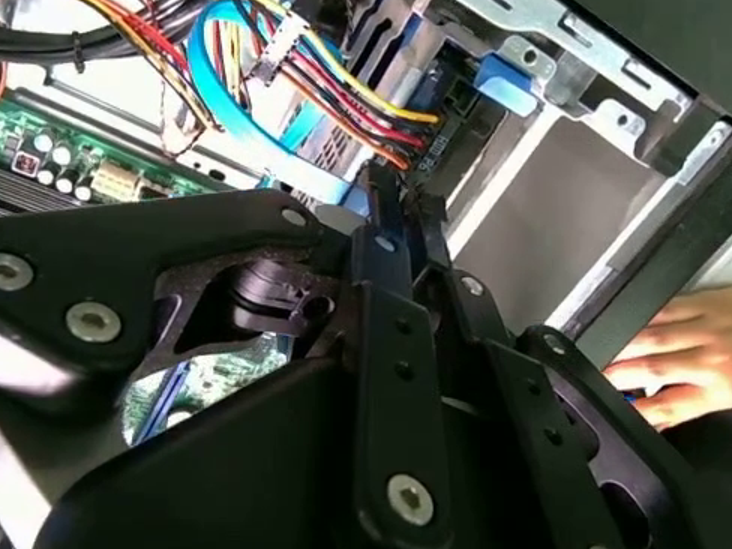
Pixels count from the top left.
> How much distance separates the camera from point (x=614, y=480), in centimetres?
10.3
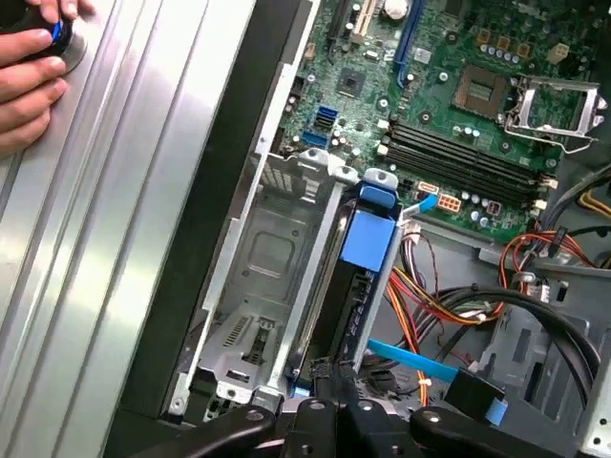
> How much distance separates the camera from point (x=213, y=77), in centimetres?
35.0
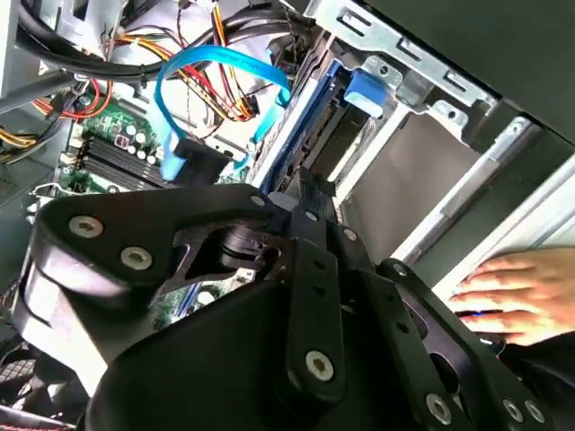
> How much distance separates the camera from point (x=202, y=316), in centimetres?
7.1
